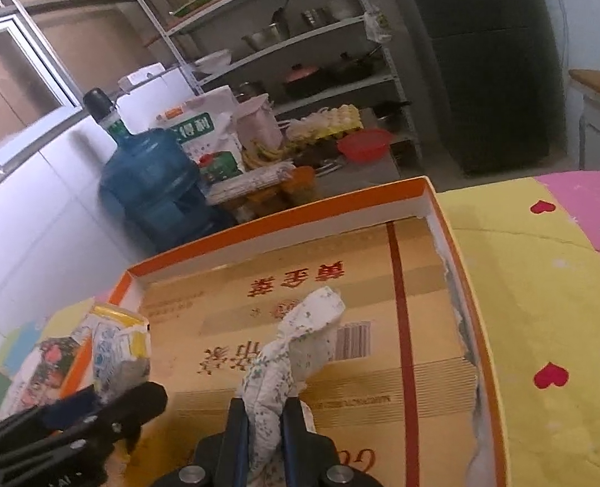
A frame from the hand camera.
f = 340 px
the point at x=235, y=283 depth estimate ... 27.8 centimetres.
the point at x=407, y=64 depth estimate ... 175.6 centimetres.
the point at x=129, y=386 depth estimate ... 15.0 centimetres.
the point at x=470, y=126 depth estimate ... 152.5 centimetres.
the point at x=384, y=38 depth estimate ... 142.7 centimetres.
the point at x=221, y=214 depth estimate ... 103.6 centimetres.
